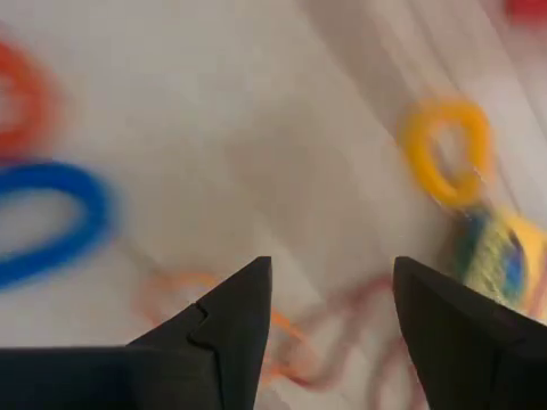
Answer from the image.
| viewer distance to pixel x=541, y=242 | 17 centimeters |
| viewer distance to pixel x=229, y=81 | 15 centimeters |
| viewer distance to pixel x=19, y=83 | 13 centimeters |
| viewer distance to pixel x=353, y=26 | 16 centimeters |
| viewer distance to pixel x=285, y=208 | 16 centimeters |
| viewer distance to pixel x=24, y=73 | 13 centimeters |
